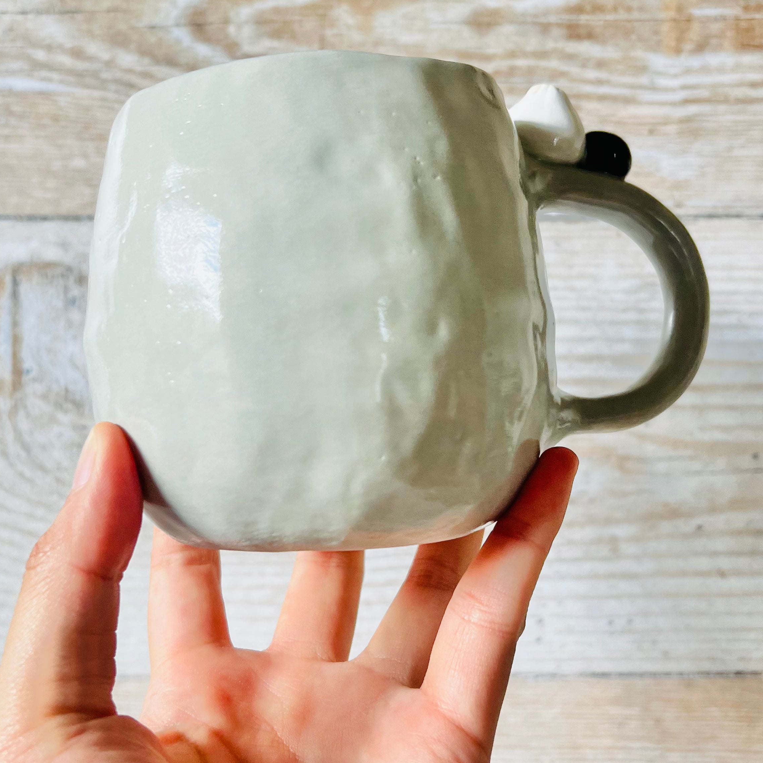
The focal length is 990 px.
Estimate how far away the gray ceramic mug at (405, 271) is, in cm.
16.8
